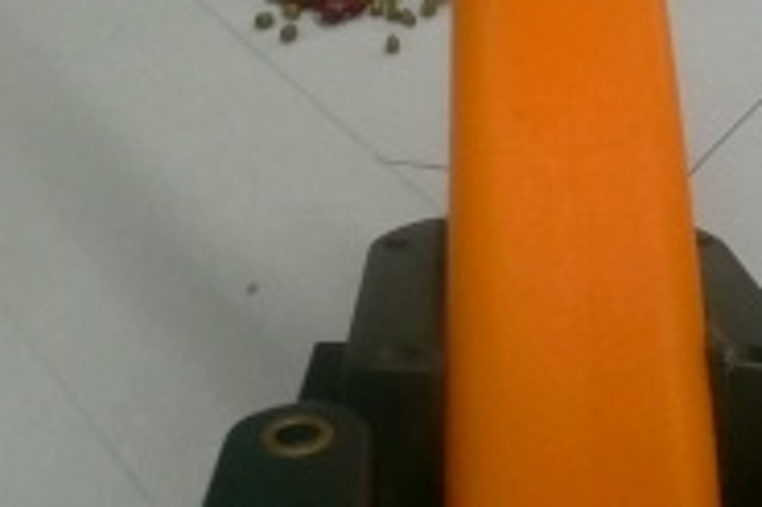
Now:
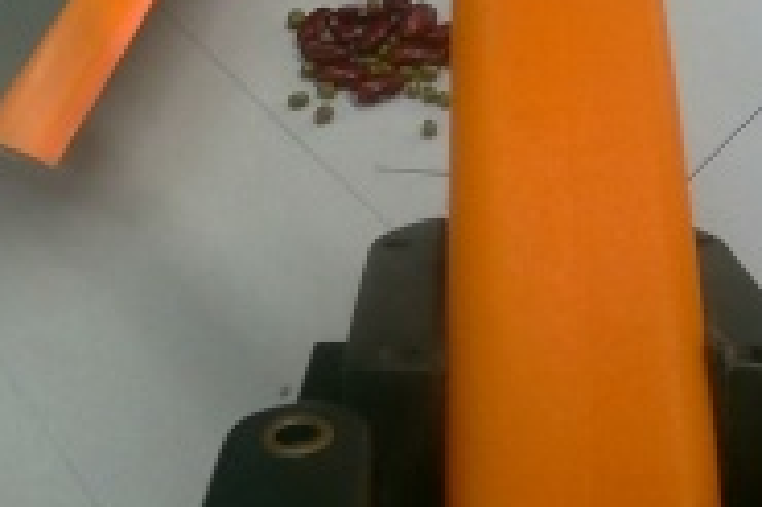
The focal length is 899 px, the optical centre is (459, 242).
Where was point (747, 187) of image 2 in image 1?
[705, 96]
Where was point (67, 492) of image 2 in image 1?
[42, 387]
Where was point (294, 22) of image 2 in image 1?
out of view
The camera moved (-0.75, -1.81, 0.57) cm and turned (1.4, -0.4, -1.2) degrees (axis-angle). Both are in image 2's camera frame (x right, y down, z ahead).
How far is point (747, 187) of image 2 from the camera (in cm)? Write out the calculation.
Match in image 1: (705, 96)
Lens distortion: small
With the camera's turn undone = (705, 96) rotated by (-1.4, 0.4, 1.2) degrees = (714, 123)
Parallax in y = 123 - 187 = -64 px
Pixels from centre = 123 - 242 = -119 px
Depth = (focal length × move down - pixels from centre × move ahead) / parallax = (899 × (-1.81) - (-119) × 0.57) / (-64) = (-1627.19 - (-67.83)) / (-64) = -1559.36 / (-64) = 24.4 cm
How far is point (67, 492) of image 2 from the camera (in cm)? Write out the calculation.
Match in image 1: (42, 387)
Lens distortion: small
With the camera's turn undone = (42, 387) rotated by (-1.4, 0.4, 1.2) degrees = (45, 400)
Parallax in y = 400 - 492 = -92 px
Pixels from centre = 400 - 242 = 158 px
Depth = (focal length × move down - pixels from centre × move ahead) / parallax = (899 × (-1.81) - 158 × 0.57) / (-92) = (-1627.19 - 90.06) / (-92) = -1717.25 / (-92) = 18.7 cm
